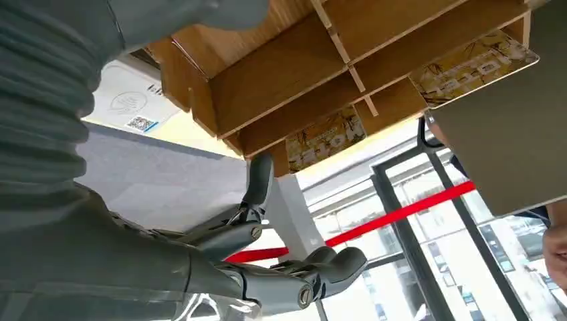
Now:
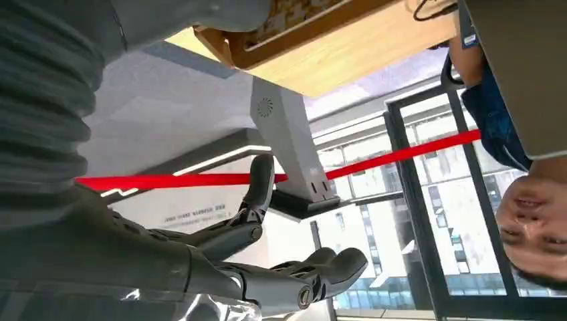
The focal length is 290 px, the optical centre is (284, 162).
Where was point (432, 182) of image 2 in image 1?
[430, 238]
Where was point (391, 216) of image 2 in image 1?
[396, 279]
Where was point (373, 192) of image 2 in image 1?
[373, 256]
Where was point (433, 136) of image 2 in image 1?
[421, 192]
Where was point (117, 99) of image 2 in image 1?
[114, 188]
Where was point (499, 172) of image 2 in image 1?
[494, 221]
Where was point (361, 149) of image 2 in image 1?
[354, 213]
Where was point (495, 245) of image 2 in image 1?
[509, 300]
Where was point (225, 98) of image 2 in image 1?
[219, 177]
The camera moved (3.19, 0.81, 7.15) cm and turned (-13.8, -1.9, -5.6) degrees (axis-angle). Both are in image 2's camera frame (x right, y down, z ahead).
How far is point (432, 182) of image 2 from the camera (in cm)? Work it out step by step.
In image 1: (430, 238)
Lens distortion: small
With the camera's turn undone = (430, 238) rotated by (13.8, 1.9, 5.6) degrees = (432, 181)
Shift in y = 181 - 182 = -1 px, too small to triangulate
Estimated depth ~ 338.4 cm
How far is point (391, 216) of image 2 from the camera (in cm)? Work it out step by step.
In image 1: (396, 279)
Lens distortion: small
With the camera's turn undone = (396, 279) rotated by (13.8, 1.9, 5.6) degrees = (391, 215)
Shift in y = 215 - 216 = -1 px, too small to triangulate
Estimated depth ~ 375.1 cm
